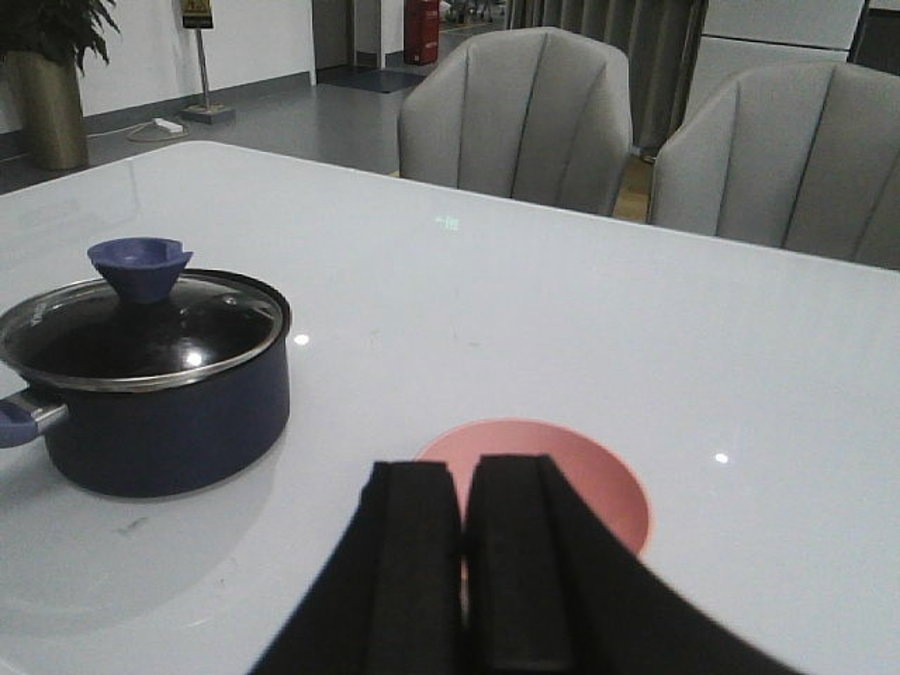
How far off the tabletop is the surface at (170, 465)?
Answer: Its height is 3.1 cm.
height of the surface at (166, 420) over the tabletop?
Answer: It's 6.7 cm up.
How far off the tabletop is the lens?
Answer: The camera is at 32.5 cm.
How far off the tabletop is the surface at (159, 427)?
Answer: It's 6.3 cm up.
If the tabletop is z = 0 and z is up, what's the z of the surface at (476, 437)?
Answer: It's 5.3 cm up.
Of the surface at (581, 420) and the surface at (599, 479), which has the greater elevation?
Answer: It's the surface at (599, 479).
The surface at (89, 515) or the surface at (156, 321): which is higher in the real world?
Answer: It's the surface at (156, 321).
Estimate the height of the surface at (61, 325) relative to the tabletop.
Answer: Its height is 9.7 cm.
